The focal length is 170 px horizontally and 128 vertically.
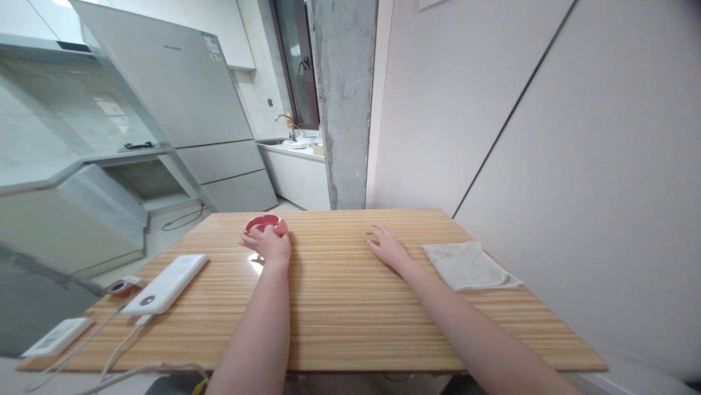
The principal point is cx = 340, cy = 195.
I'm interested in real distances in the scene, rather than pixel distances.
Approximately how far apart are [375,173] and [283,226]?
19.48 inches

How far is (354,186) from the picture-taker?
0.838 metres

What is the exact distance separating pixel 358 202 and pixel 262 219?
1.675ft

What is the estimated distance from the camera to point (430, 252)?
416 mm

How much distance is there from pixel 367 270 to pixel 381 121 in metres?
0.631

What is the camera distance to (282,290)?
1.040 ft

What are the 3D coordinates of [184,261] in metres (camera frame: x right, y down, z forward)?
(-0.375, 0.210, 0.407)

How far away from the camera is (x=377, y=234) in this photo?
17.04 inches

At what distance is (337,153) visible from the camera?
2.581ft

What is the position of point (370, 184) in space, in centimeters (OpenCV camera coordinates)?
(15.0, -6.8, 81.5)

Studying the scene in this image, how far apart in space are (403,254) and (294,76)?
7.114ft

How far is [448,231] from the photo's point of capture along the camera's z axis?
51.6 centimetres

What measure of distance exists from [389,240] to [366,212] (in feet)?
0.682

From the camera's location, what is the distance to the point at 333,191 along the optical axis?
974mm

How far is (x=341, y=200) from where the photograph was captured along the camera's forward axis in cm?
98.5

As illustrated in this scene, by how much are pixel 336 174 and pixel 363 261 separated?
574mm

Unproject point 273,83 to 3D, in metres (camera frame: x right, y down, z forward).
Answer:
(-0.676, -1.520, 1.741)

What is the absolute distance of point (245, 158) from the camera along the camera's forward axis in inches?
53.58
